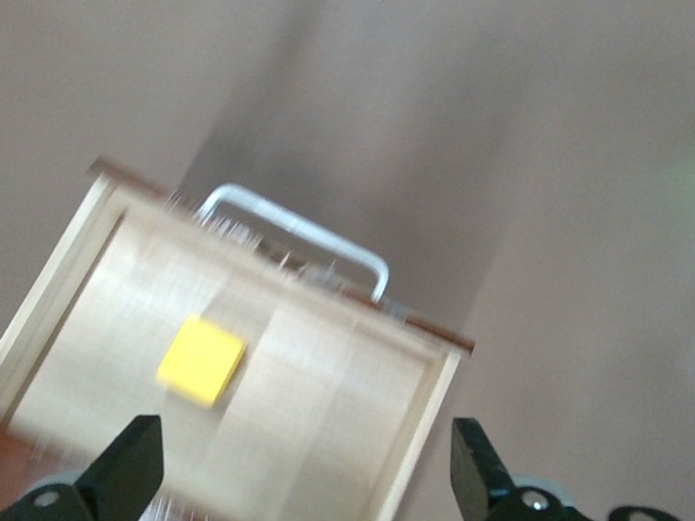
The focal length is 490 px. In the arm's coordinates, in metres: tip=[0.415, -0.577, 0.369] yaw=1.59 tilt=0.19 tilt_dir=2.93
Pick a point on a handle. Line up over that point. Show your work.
Handle: at (297, 232)
Spot straight below the gripper: (313, 360)
Error right in the picture ≈ -0.018 m
Error up in the picture ≈ 0.126 m
Picture right, in the arm's axes = (cos(yaw), sin(yaw)) = (cos(1.59), sin(1.59)) = (-0.019, 1.000)
Picture up, in the arm's axes = (-sin(yaw), cos(yaw)) = (-1.000, -0.019)
Move = error right · picture right + error up · picture up = -0.018 · (-0.019, 1.000) + 0.126 · (-1.000, -0.019) = (-0.126, -0.020) m
New position = tip + move = (0.415, -0.577) + (-0.126, -0.020) = (0.289, -0.597) m
Length of the move = √((-0.126)² + (-0.020)²) = 0.128 m
Lined up before the move (within 0.02 m)? 0.128 ≥ 0.02, so no
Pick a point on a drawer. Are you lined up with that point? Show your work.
Drawer: at (244, 379)
Spot straight below the gripper: (313, 360)
Error right in the picture ≈ -0.056 m
Error up in the picture ≈ -0.014 m
Picture right, in the arm's axes = (cos(yaw), sin(yaw)) = (cos(1.59), sin(1.59)) = (-0.019, 1.000)
Picture up, in the arm's axes = (-sin(yaw), cos(yaw)) = (-1.000, -0.019)
Move = error right · picture right + error up · picture up = -0.056 · (-0.019, 1.000) + (-0.014) · (-1.000, -0.019) = (0.015, -0.056) m
New position = tip + move = (0.415, -0.577) + (0.015, -0.056) = (0.430, -0.633) m
Length of the move = √(0.015² + (-0.056)²) = 0.058 m
Lined up (within 0.02 m)? 0.058 ≥ 0.02, so no
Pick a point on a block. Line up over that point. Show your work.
Block: at (202, 360)
Spot straight below the gripper: (313, 360)
Error right in the picture ≈ -0.086 m
Error up in the picture ≈ 0.004 m
Picture right, in the arm's axes = (cos(yaw), sin(yaw)) = (cos(1.59), sin(1.59)) = (-0.019, 1.000)
Picture up, in the arm's axes = (-sin(yaw), cos(yaw)) = (-1.000, -0.019)
Move = error right · picture right + error up · picture up = -0.086 · (-0.019, 1.000) + 0.004 · (-1.000, -0.019) = (-0.002, -0.086) m
New position = tip + move = (0.415, -0.577) + (-0.002, -0.086) = (0.413, -0.663) m
Length of the move = √((-0.002)² + (-0.086)²) = 0.086 m
Lined up before the move (within 0.02 m)? 0.086 ≥ 0.02, so no
